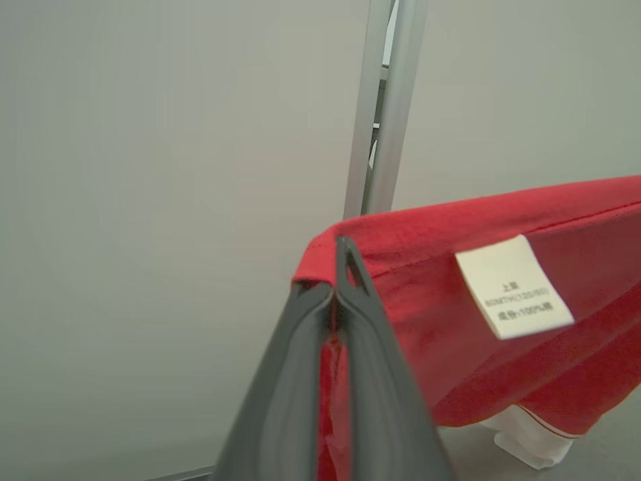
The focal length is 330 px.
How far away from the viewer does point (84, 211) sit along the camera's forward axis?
1.220 ft

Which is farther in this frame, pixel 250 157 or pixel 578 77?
pixel 578 77

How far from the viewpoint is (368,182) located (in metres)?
0.477

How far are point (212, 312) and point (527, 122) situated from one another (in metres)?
0.563

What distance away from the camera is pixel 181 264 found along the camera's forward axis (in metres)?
0.428

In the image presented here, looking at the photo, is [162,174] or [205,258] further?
[205,258]

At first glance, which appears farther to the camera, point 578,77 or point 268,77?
point 578,77

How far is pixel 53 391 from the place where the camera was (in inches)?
16.90

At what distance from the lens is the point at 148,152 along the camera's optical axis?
1.225 ft

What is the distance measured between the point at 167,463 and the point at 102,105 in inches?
21.14

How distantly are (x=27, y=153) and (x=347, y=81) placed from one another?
0.376 m

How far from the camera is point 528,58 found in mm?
461

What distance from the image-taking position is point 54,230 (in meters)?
0.369

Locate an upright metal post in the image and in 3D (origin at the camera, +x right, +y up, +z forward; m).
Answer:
(402, 100), at (0.114, 0.195, 0.442)

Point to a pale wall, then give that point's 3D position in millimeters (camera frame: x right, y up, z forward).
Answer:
[95,200], at (-261, 46, 373)

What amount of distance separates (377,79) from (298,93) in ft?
0.363

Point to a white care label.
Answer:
[515,288]

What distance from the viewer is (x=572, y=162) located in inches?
21.78

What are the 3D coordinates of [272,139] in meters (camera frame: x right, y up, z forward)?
(-0.061, 0.129, 0.411)

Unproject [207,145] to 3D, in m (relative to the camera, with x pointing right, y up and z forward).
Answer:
(-0.137, 0.116, 0.390)
